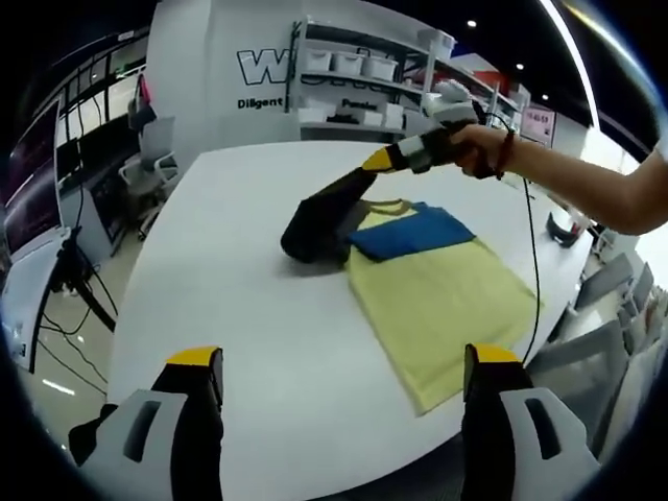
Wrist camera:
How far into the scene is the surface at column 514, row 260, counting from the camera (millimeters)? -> I'd say 422 mm.
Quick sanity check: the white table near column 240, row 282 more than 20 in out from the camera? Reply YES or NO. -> NO
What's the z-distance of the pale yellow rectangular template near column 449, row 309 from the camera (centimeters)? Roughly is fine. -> Close to 30 cm.
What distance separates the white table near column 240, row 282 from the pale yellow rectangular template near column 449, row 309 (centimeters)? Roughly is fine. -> I get 32 cm.
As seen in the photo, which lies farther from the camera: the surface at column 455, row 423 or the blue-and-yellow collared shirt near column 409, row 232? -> I'd go with the blue-and-yellow collared shirt near column 409, row 232.
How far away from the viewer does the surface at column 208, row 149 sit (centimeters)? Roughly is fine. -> Roughly 206 cm.
